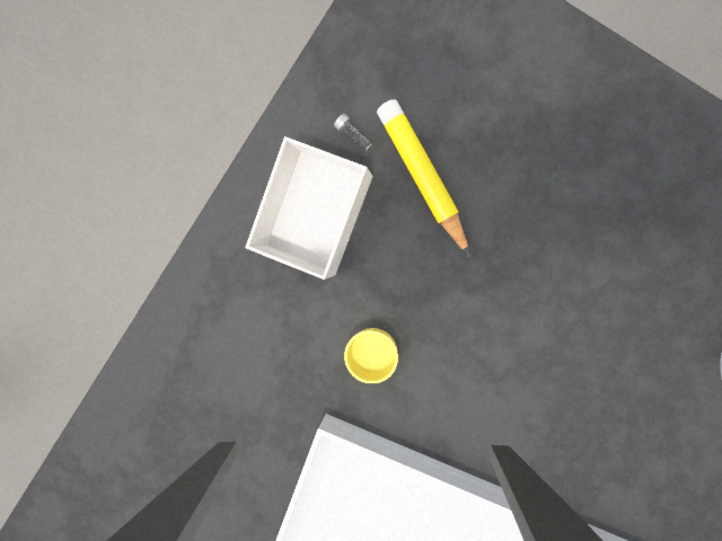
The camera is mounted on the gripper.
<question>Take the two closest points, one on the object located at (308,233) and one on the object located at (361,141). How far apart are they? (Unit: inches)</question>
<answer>0.5</answer>
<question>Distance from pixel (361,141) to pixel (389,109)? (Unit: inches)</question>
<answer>1.1</answer>
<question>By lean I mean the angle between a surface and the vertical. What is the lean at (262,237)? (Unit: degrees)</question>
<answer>0</answer>
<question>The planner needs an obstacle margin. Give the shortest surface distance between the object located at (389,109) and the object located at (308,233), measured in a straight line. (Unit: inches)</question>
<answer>1.0</answer>
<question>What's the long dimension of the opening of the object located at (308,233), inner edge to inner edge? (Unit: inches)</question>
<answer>2.9</answer>
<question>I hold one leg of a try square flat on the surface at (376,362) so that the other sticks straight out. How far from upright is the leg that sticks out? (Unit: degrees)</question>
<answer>0</answer>
